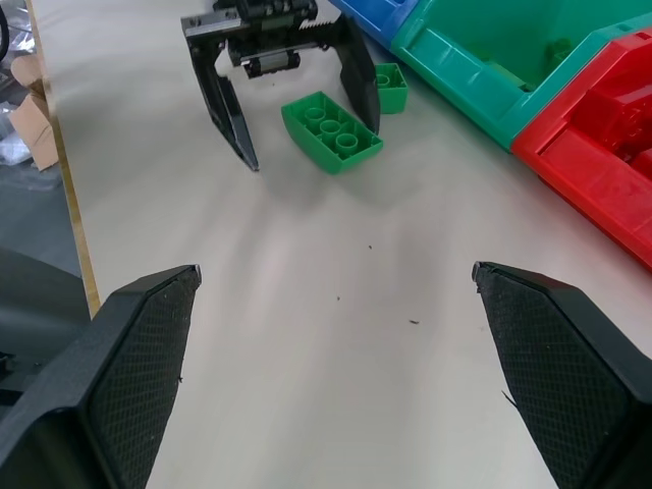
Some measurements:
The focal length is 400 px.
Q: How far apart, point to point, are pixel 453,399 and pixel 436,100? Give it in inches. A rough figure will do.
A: 8 inches.
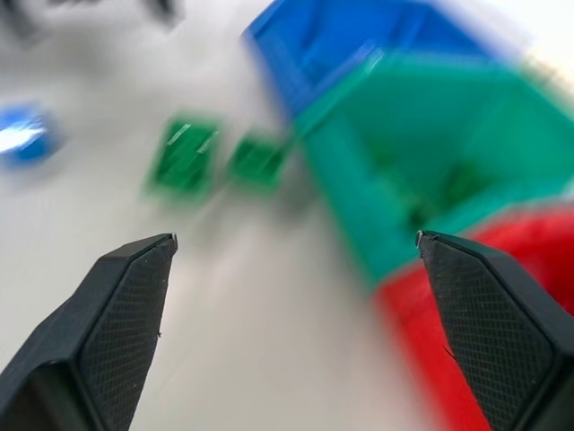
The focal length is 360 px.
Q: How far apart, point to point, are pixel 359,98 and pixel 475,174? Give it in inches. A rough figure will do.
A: 5 inches.
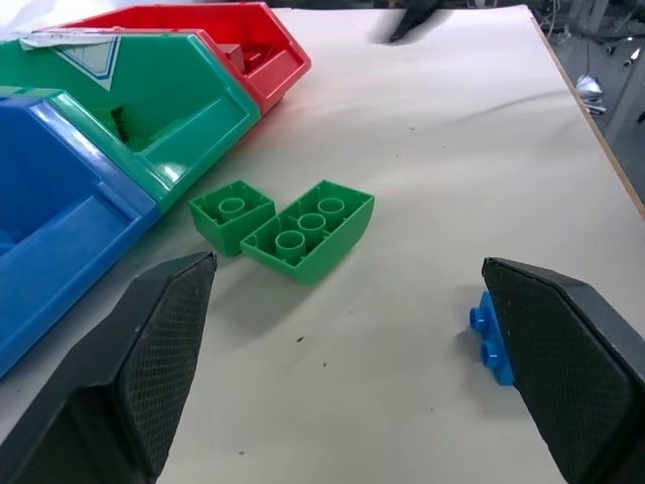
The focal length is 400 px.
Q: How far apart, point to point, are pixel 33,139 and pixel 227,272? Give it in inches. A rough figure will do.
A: 4 inches.
